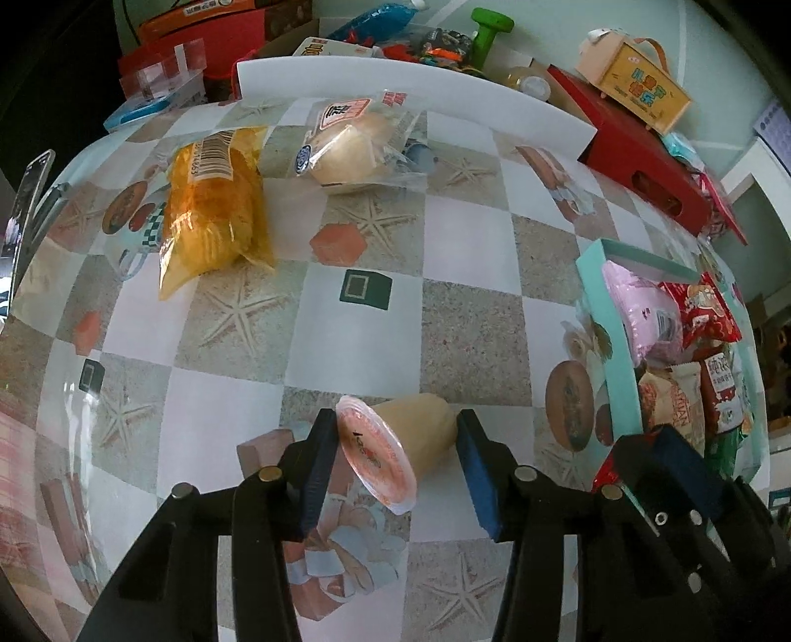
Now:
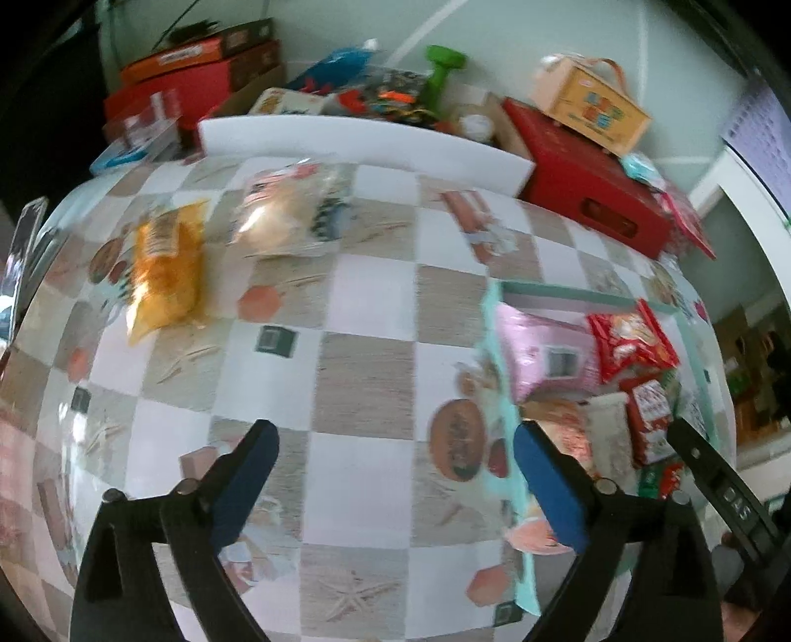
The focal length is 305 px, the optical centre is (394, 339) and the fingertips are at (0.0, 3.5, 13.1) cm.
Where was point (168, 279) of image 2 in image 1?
[222, 206]
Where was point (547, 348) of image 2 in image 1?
[656, 311]
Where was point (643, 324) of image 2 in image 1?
[714, 295]
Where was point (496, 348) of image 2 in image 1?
[602, 308]
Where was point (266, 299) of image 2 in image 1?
[347, 240]
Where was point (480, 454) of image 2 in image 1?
[591, 421]
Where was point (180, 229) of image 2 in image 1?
[232, 154]
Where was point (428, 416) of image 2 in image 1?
[544, 379]
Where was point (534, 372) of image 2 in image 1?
[647, 334]
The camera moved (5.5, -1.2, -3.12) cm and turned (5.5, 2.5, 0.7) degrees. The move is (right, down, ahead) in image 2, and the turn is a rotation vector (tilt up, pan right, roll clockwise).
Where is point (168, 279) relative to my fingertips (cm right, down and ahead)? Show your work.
In image 1: (222, 206)
Lens distortion: too large to triangulate
Depth ≈ 14.8 cm
Right of the camera ≈ -14.0 cm
Down from the camera ≈ -3.8 cm
Offset = (right, down, depth) − fingertips = (-14.0, -3.8, 14.8) − (0.0, 3.5, 13.1) = (-14.0, -7.3, 1.7) cm
Between the fingers? no
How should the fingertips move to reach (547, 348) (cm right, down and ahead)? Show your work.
In image 1: (656, 311)
Lens distortion: too large to triangulate
Depth ≈ 16.7 cm
Right of the camera ≈ 9.2 cm
Down from the camera ≈ 0.5 cm
Offset = (right, down, depth) − fingertips = (9.2, 0.5, 16.7) − (0.0, 3.5, 13.1) = (9.2, -3.0, 3.6) cm
Between the fingers? no
